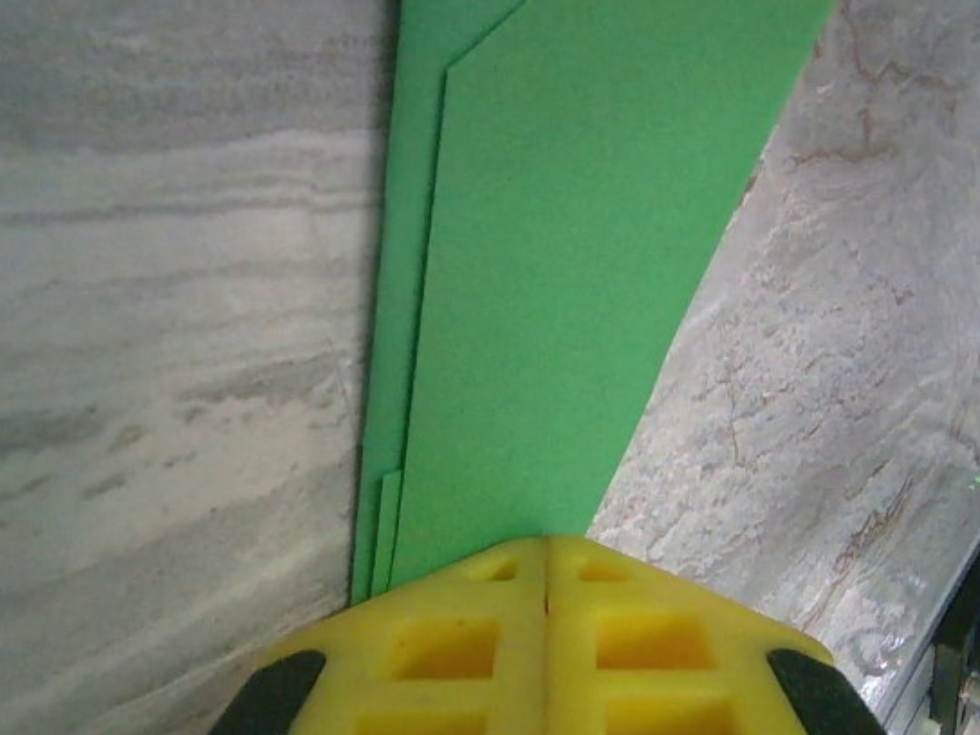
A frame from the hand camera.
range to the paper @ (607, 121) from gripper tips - 5.9cm
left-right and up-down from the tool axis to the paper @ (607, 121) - 0.8cm right, then 5.6cm up
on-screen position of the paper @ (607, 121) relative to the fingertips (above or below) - above
